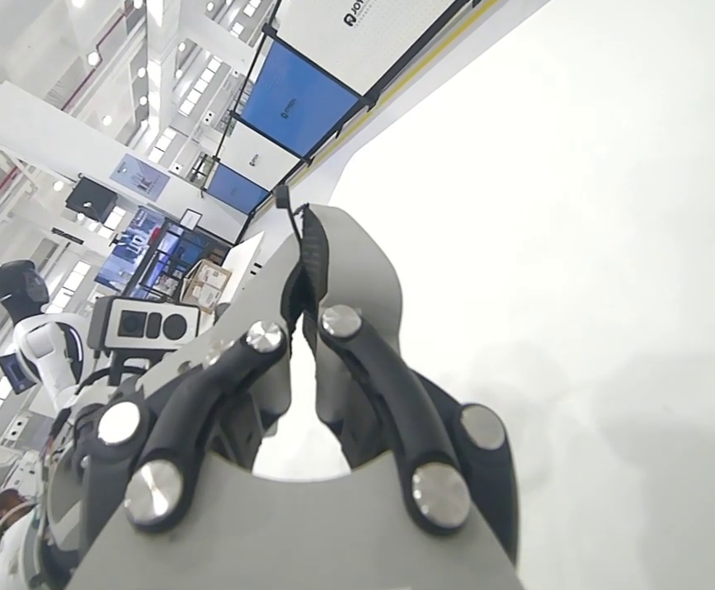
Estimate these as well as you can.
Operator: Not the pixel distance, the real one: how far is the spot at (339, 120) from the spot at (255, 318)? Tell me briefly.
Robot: Straight line: 3365 millimeters.
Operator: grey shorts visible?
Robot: no
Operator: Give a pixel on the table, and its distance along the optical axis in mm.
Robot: (642, 195), 201 millimeters
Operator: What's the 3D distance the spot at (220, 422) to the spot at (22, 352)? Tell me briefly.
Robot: Somewhere around 1588 millimeters.
